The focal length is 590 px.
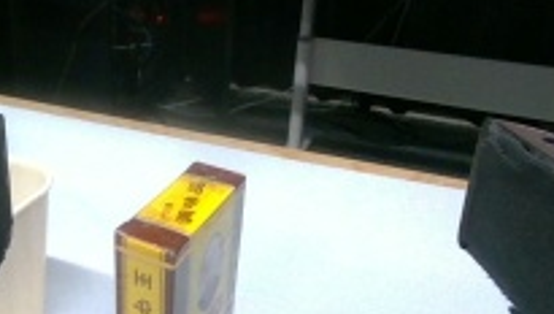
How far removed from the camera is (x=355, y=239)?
416 millimetres

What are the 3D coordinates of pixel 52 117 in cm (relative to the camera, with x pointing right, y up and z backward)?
(-22.0, 3.8, -55.0)

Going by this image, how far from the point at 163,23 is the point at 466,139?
119.5 cm

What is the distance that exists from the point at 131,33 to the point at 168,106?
1.247 ft

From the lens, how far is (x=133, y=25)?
6.654 ft

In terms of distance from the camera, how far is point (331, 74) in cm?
188.0

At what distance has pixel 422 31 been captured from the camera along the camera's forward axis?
5.966 ft

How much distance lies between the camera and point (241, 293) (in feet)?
1.160

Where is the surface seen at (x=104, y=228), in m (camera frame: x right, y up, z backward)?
(-0.120, -0.050, -0.397)

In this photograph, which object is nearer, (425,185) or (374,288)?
(374,288)

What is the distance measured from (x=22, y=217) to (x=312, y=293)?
182 mm

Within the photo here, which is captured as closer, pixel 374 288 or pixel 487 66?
pixel 374 288

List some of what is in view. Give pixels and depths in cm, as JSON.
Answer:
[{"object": "box", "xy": [179, 299], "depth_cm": 19.8}]

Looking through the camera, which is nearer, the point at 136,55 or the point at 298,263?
the point at 298,263

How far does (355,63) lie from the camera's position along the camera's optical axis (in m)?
1.848

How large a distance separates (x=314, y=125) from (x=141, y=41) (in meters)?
0.727

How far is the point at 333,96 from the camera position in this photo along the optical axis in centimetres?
233.7

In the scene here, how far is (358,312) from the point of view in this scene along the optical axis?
352 mm
